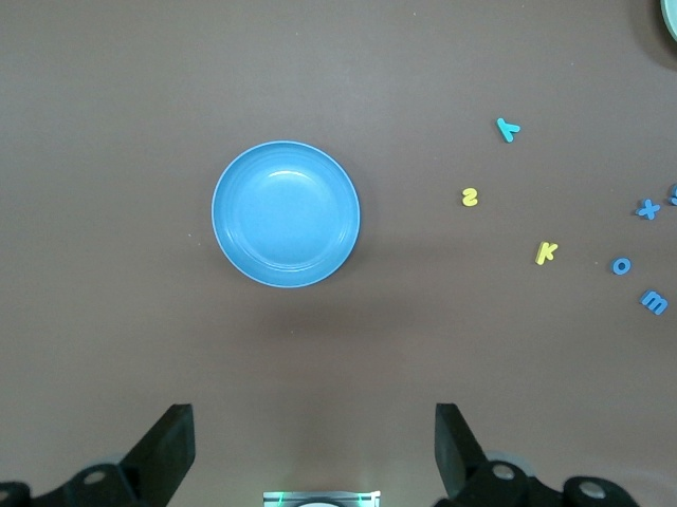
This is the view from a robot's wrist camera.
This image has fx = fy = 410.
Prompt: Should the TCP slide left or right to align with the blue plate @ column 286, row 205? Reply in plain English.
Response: To line up with the blue plate @ column 286, row 205, the gripper must shift left.

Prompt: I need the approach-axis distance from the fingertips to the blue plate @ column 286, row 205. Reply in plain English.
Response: The along-axis distance from the fingertips to the blue plate @ column 286, row 205 works out to 407mm.

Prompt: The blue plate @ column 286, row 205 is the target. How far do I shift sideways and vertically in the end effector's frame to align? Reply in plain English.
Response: The alignment correction needed for the blue plate @ column 286, row 205 in the gripper's frame is 66mm left and 99mm up.

